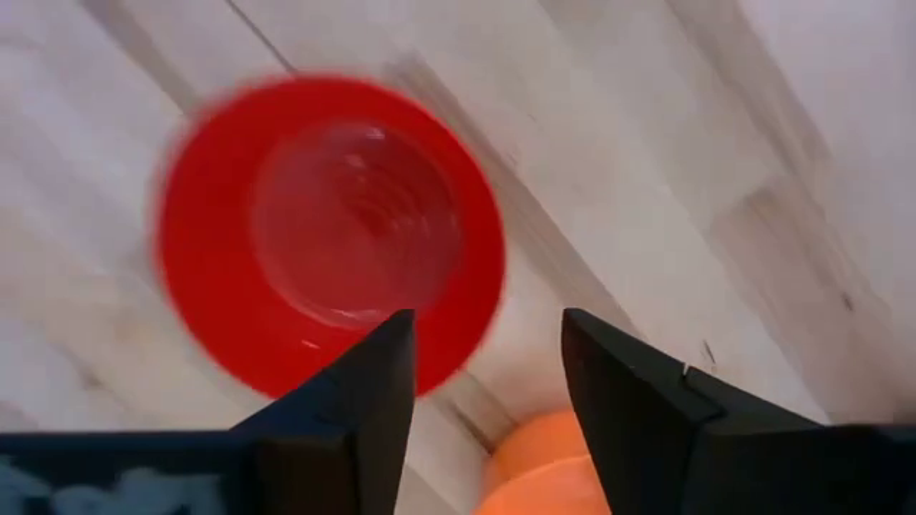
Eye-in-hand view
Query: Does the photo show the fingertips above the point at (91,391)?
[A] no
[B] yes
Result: B
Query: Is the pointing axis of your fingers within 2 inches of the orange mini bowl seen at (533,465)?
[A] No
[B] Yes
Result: A
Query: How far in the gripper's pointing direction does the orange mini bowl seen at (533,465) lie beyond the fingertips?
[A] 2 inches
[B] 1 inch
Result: A
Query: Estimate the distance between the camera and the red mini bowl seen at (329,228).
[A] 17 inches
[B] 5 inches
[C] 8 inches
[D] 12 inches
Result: C
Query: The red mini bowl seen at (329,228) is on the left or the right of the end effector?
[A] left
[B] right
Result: A
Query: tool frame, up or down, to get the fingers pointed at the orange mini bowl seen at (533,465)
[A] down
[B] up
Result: A
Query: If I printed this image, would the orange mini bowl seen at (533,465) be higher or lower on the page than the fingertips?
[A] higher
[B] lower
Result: B
